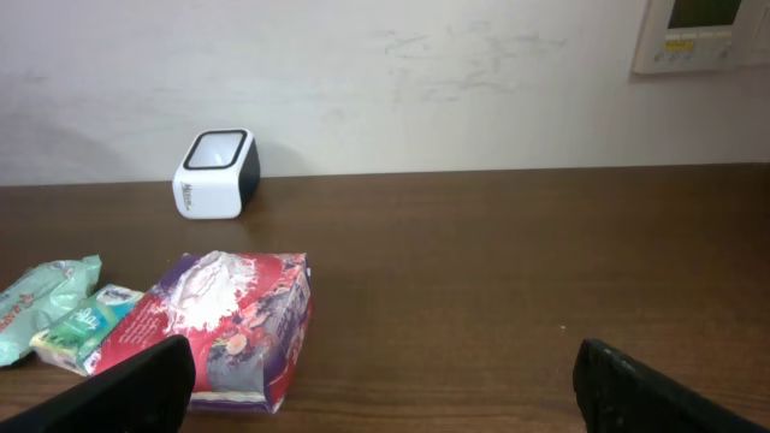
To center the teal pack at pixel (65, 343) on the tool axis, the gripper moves 9.7 inches to the left and 5.7 inches down.
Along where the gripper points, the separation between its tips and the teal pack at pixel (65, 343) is 6.2 inches.
